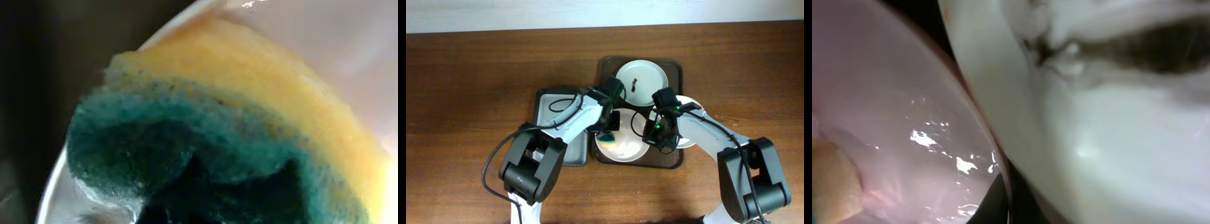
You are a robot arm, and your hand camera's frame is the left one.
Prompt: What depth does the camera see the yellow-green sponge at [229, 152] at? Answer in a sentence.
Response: Along the camera's viewing axis, the yellow-green sponge at [229, 152] is 8.6 centimeters out.

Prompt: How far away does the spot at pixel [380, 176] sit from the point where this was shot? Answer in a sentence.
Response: The picture puts the spot at pixel [380, 176] at a depth of 12.0 centimeters.

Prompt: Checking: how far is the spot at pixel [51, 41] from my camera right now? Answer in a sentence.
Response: As far as I can tell, the spot at pixel [51, 41] is 7.6 centimeters from the camera.

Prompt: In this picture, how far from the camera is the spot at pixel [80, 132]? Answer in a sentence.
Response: The camera is separated from the spot at pixel [80, 132] by 8.6 centimeters.

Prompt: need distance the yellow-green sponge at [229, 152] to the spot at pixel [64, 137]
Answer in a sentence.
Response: Measured in 3D, the distance from the yellow-green sponge at [229, 152] to the spot at pixel [64, 137] is 4.7 centimeters.

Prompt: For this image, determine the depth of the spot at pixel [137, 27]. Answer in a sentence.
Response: From where the picture was taken, the spot at pixel [137, 27] is about 8.0 centimeters away.

